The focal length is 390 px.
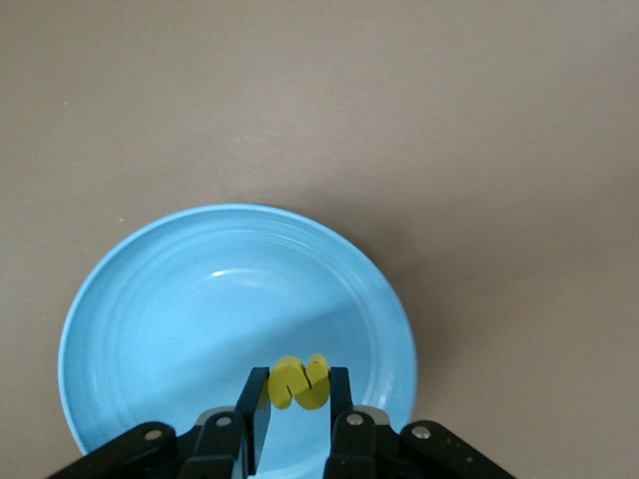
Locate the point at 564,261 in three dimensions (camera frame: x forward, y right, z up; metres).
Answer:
(0.237, 0.150, -0.011)

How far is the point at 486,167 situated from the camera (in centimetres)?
22.8

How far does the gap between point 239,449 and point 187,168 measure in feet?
0.536

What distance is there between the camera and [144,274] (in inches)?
8.68

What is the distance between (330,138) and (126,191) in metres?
0.121

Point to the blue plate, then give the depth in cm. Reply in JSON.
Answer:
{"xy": [120, 329], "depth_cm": 22.5}

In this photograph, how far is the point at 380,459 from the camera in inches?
4.15

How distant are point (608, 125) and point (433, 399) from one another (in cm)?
19.7

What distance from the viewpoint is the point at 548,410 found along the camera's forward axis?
0.823ft

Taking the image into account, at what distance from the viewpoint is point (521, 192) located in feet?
0.756

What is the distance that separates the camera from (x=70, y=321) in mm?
206

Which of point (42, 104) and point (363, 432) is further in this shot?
point (42, 104)

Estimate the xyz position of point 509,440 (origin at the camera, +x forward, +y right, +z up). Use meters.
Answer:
(0.253, 0.123, -0.130)

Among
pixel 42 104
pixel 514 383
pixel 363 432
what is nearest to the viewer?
pixel 363 432

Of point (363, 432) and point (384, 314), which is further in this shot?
point (384, 314)

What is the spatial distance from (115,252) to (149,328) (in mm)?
53

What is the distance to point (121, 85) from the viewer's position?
21.3 centimetres

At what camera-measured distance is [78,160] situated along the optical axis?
21.8cm
